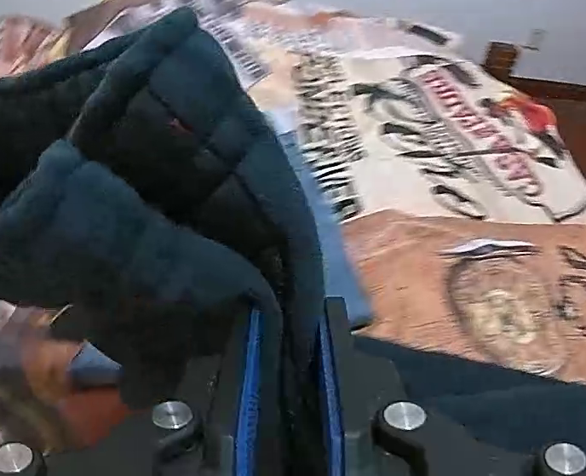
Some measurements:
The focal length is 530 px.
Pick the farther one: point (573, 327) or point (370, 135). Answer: Point (370, 135)
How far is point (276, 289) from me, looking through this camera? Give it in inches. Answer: 4.5 inches
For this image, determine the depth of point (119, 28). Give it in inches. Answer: 26.0 inches
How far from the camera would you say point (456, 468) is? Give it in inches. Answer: 2.7 inches
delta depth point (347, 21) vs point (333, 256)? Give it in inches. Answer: 11.8 inches
